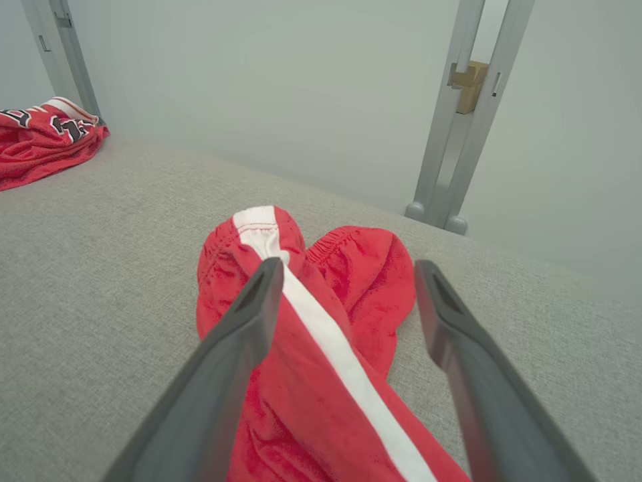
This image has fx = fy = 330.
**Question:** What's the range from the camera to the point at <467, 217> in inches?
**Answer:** roughly 25.4 inches

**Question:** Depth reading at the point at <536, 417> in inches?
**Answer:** roughly 2.2 inches

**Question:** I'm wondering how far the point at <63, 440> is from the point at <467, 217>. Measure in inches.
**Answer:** roughly 25.7 inches

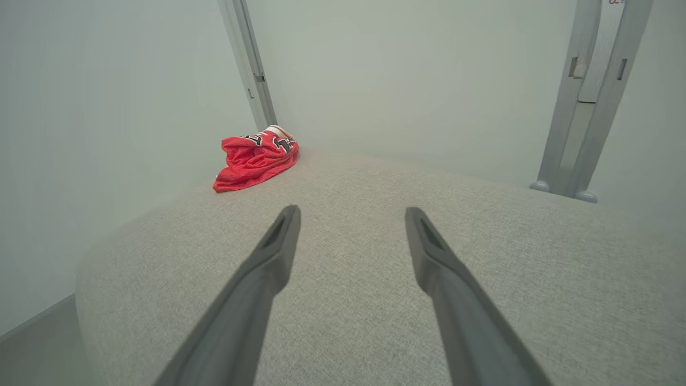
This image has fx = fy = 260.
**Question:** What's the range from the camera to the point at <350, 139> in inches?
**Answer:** roughly 36.2 inches

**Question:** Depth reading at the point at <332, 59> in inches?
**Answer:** roughly 32.0 inches

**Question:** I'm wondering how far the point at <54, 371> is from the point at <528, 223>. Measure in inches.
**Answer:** roughly 42.8 inches

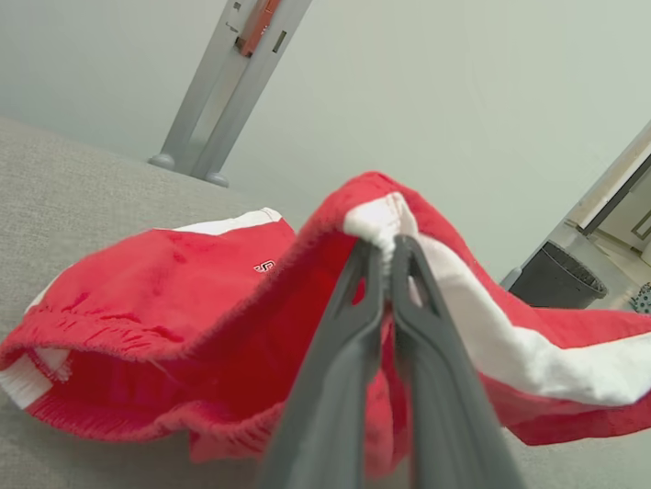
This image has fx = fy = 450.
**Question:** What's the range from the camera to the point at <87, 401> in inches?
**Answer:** roughly 8.1 inches

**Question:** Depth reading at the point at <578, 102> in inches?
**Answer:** roughly 38.0 inches

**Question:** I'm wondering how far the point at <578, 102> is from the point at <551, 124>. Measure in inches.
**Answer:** roughly 3.2 inches

